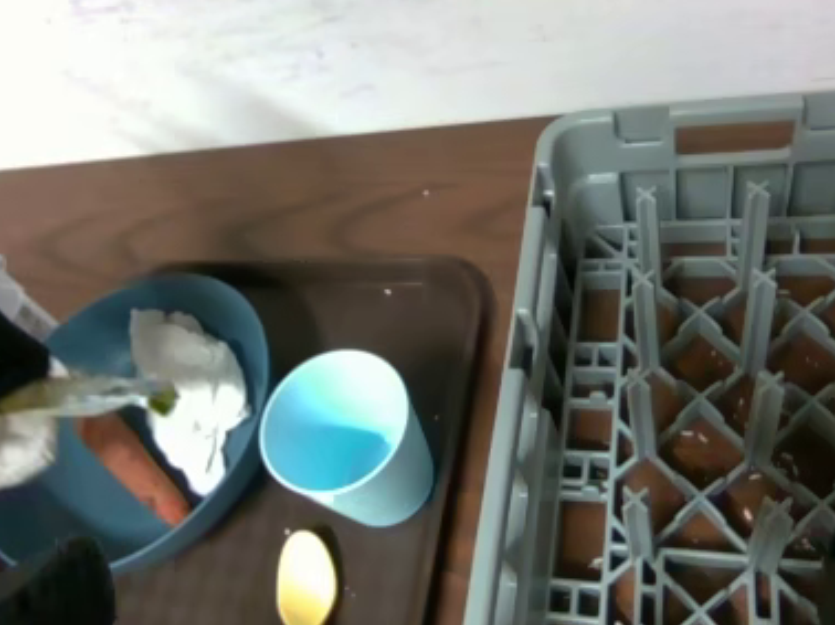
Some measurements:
### How long is a straight line from the fingertips to the carrot, in mm?
429

### How far must the arm move sideways so the gripper is aligned with the cup at <347, 453>, in mm?
60 left

### Along the approach direction, how far must the gripper still advance to reach the cup at <347, 453>, in mm?
267

### Work out how far left or right the spoon at <308, 566> is from the claw. Report lengths in mm.
79 left

### Sideways move to line up with the large dark brown serving tray at <392, 308>, please. Report lengths in mm.
42 left

### Please estimate how far the large dark brown serving tray at <392, 308> lies ahead of the gripper tips along its pointing axis. Report lengths in mm.
374

### Approach-axis distance from fingertips to the spoon at <308, 566>, please. Report lengths in mm.
229

